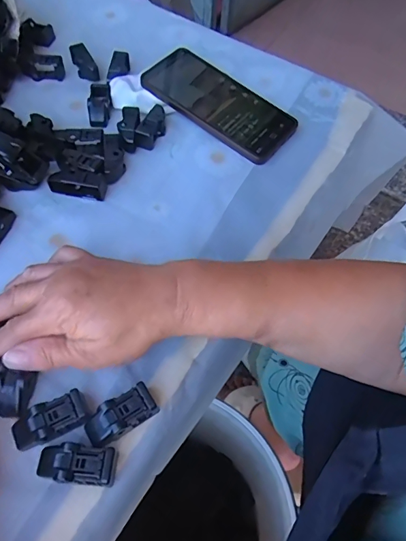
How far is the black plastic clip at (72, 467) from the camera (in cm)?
27.2
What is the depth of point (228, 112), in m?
0.45
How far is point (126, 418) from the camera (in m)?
0.28
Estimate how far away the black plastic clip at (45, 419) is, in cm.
28.4
